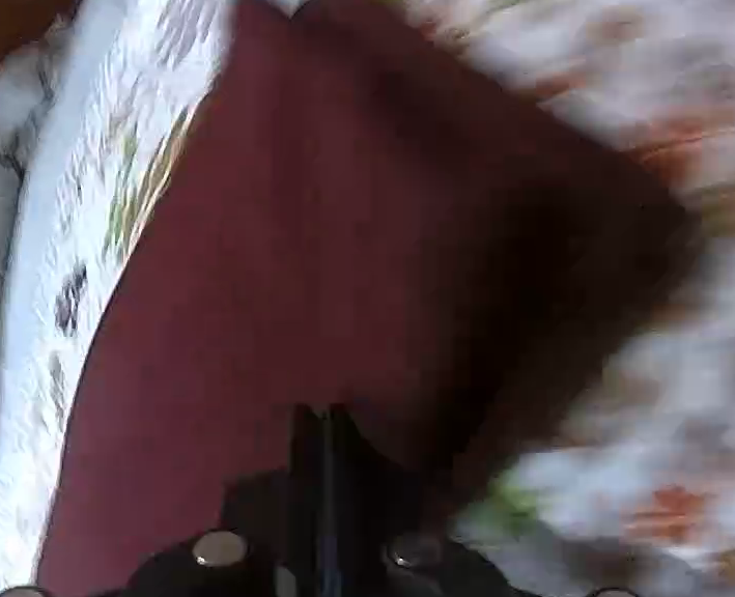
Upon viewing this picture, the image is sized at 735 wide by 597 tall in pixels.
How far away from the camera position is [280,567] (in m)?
0.079

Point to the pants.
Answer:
[320,234]

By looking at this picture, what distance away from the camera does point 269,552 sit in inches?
3.15

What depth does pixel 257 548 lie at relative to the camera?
0.263 feet

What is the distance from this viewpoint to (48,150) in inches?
44.65

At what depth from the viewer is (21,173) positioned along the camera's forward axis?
136.9cm

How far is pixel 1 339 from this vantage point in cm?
122.8

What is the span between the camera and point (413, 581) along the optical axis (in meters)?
0.076

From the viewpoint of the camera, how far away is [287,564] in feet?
0.260
